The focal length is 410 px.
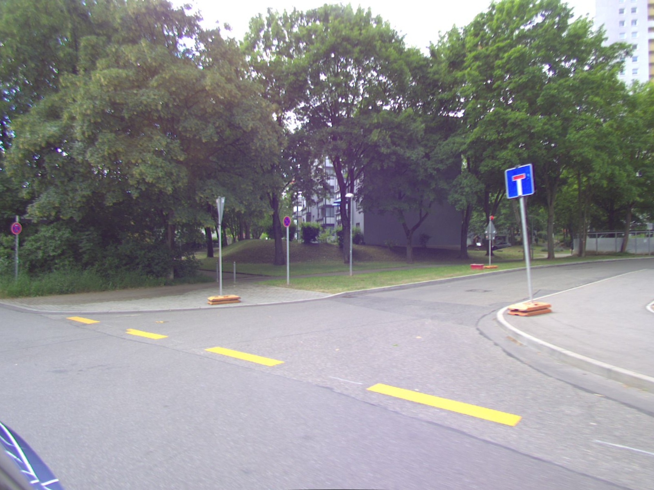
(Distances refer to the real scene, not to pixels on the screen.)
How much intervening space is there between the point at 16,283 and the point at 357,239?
31878 mm

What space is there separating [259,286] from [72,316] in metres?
6.60

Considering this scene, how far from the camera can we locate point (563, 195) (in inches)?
1749

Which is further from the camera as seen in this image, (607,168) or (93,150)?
(607,168)

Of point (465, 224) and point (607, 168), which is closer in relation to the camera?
point (607, 168)

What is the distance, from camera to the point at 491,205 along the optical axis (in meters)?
45.7

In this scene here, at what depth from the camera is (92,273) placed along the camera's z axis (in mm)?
17536

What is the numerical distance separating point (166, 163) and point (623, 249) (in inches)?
1584

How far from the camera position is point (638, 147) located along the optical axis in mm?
30410

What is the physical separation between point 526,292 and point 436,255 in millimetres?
30215

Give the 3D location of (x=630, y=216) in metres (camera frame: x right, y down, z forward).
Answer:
(27.91, -2.55, 36.50)

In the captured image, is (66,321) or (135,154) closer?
(66,321)

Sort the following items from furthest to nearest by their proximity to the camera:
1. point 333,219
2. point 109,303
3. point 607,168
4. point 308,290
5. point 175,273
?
1. point 333,219
2. point 607,168
3. point 175,273
4. point 308,290
5. point 109,303

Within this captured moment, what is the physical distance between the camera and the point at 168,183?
566 inches

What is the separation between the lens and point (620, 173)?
27800 millimetres

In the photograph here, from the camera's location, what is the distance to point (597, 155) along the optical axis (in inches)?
1032

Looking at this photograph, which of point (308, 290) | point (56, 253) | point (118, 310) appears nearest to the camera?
point (118, 310)

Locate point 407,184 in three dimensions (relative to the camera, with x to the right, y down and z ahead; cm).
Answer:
(602, -435, 3017)

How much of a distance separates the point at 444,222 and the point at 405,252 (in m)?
7.26

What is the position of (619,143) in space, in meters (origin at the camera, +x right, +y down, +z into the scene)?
(22.76, -7.68, 31.01)

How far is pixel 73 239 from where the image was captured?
17.0 meters

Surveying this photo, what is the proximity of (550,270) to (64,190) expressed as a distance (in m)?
23.0

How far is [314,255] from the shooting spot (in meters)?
38.9
